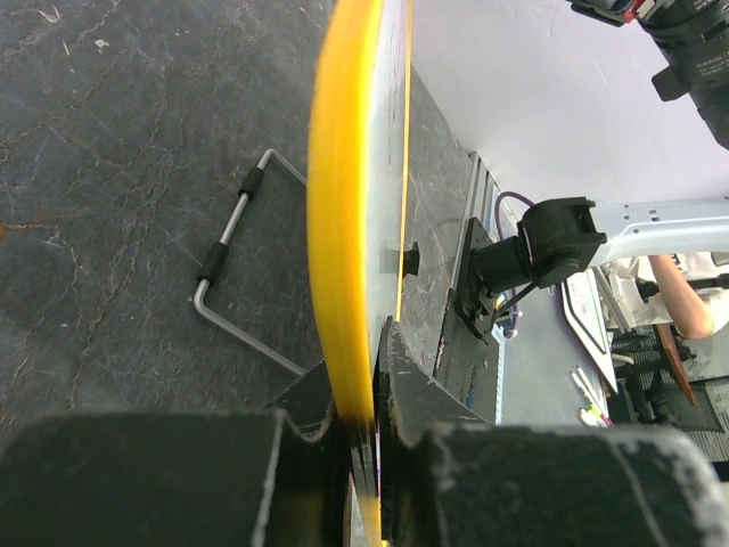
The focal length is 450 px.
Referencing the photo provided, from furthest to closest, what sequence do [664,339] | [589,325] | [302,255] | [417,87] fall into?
[664,339]
[589,325]
[417,87]
[302,255]

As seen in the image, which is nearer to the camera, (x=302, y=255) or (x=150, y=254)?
(x=150, y=254)

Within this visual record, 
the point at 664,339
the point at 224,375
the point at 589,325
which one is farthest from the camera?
the point at 664,339

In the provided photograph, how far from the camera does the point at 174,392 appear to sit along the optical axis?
22.0 cm

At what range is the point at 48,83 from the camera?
0.729 feet

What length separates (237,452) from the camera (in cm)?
3.3

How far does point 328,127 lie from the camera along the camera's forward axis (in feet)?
0.19

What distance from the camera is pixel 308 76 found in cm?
42.7

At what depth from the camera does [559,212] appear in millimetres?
505

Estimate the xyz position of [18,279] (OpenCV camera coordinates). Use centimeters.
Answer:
(-14.7, 0.2, 18.4)

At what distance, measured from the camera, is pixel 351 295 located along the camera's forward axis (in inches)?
2.53

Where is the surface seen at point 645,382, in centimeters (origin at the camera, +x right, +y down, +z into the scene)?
(176.9, 69.7, 286.1)

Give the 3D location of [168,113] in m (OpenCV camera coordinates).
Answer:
(-0.127, -0.100, 0.276)

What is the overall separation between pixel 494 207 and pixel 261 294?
546 mm

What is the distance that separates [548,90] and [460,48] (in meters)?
0.16

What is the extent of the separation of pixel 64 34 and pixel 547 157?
73.0 centimetres

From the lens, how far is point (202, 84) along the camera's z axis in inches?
12.12

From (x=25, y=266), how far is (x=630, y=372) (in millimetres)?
3297

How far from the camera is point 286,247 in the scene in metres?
0.32

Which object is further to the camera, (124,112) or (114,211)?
(124,112)

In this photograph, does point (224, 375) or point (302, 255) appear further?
point (302, 255)

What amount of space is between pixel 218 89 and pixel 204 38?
4.4 cm

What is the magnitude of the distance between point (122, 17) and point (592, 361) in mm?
992
